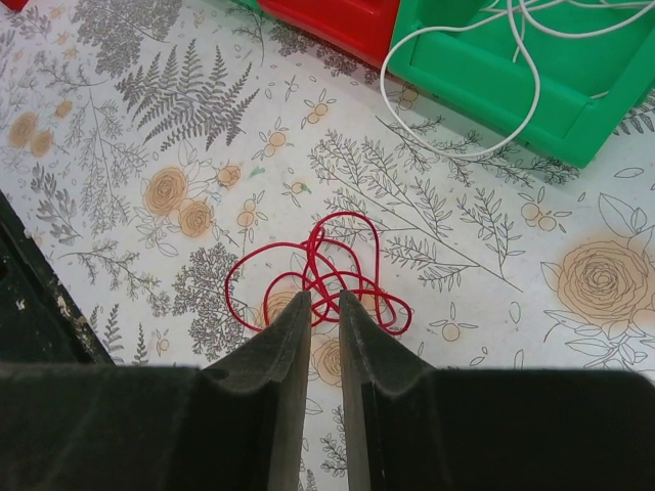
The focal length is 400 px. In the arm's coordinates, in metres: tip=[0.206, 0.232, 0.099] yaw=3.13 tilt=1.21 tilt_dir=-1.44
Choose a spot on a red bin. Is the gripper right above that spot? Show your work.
Red bin: pixel (358, 26)
Spot straight below the gripper: (378, 328)
Error right in the picture ≈ 0.006 m (as if seen from straight overhead; perspective puts the point's pixel left of the landing spot)
Error up in the picture ≈ 0.169 m
Picture right, in the arm's axes = (cos(yaw), sin(yaw)) = (cos(3.13), sin(3.13)) = (-1.000, 0.012)
Picture up, in the arm's axes = (-sin(yaw), cos(yaw)) = (-0.012, -1.000)
Move = error right × picture right + error up × picture up = 0.006 × (-1.000, 0.012) + 0.169 × (-0.012, -1.000) = (-0.008, -0.169) m
Goal = tip + move = (0.206, 0.232) + (-0.008, -0.169) = (0.198, 0.063) m
Distance to move = √((-0.008)² + (-0.169)²) = 0.169 m
Lined up (within 0.02 m)? 0.169 ≥ 0.02, so no
